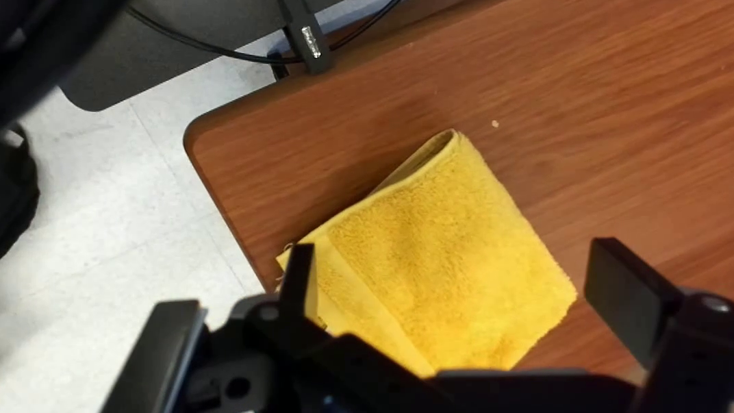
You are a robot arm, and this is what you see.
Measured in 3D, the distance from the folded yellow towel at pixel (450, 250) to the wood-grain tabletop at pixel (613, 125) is 14.3 centimetres.
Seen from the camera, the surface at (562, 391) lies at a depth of 9.0 centimetres.
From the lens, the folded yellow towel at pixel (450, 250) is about 34.2 centimetres away.
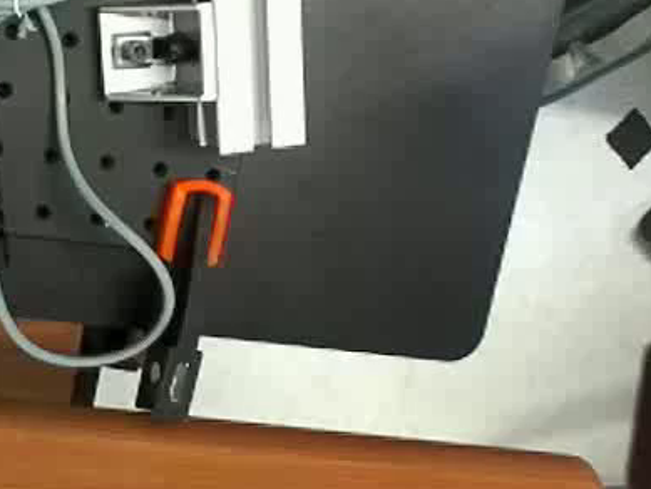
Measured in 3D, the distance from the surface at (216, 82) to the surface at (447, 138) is 12.4 centimetres.
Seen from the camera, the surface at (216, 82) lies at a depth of 49.8 centimetres.
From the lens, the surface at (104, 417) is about 52.5 centimetres away.
